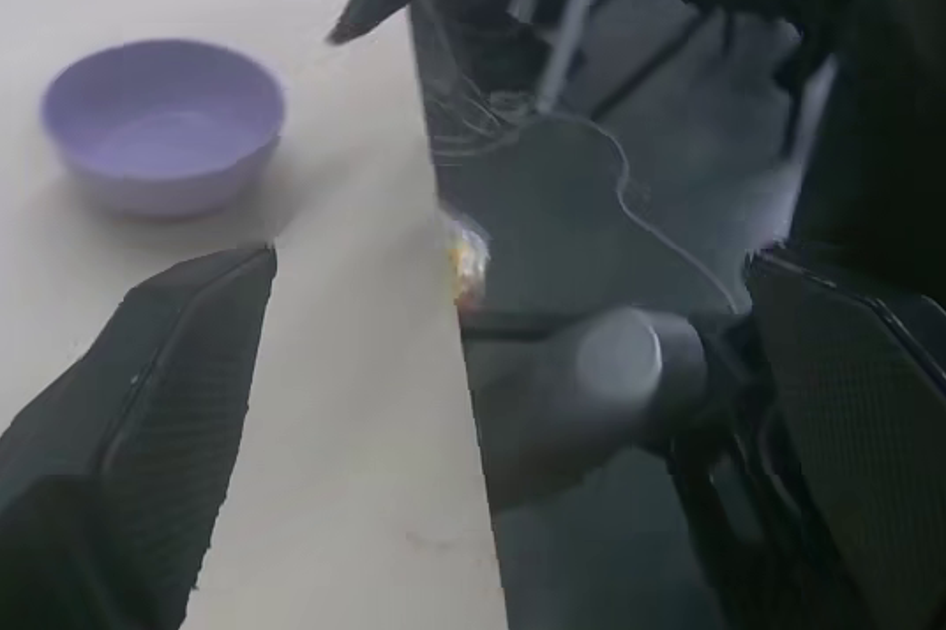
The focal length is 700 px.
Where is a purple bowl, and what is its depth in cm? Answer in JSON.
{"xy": [163, 124], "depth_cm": 42.7}
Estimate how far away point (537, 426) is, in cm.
51.5
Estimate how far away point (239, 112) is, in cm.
43.9
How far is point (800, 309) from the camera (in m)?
0.088
